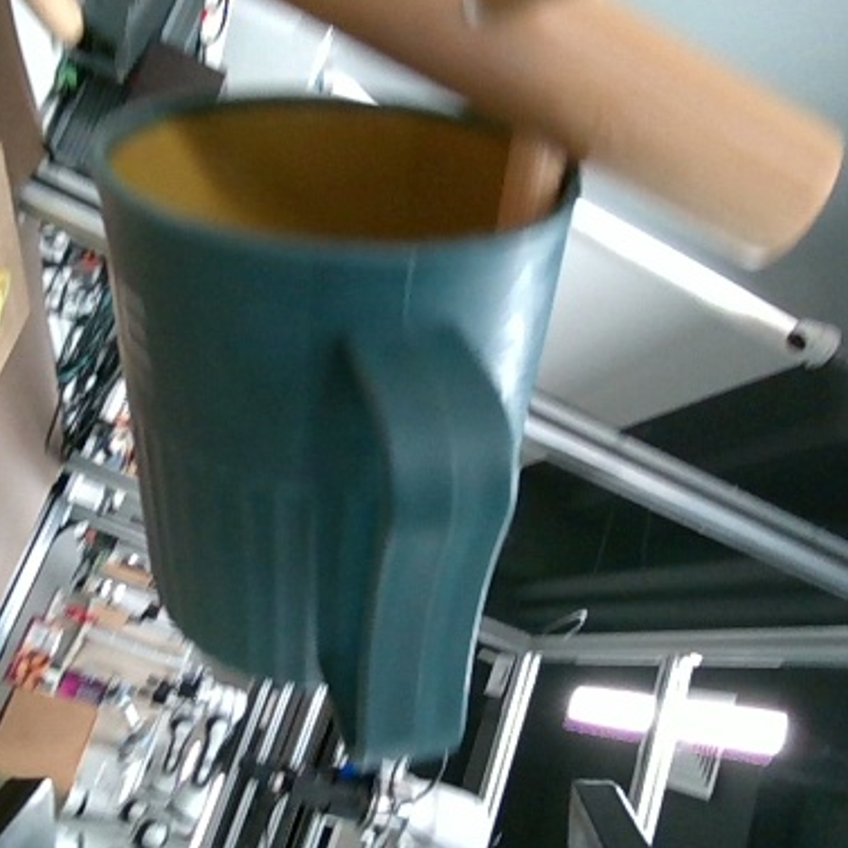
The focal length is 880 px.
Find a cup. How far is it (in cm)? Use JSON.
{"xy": [331, 316], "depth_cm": 13.6}
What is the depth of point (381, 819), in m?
1.170
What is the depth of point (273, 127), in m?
0.170
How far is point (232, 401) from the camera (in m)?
0.148
